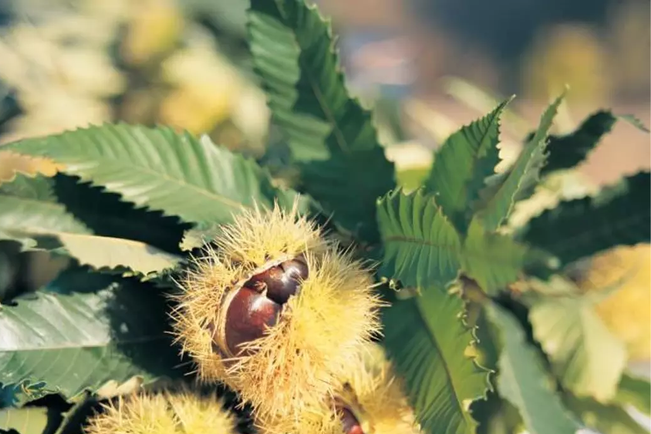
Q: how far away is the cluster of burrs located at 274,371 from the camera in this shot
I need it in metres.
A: Roughly 0.380 m
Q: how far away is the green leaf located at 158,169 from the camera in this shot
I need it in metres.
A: Roughly 0.449 m
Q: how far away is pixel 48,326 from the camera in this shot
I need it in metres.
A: Roughly 0.411 m
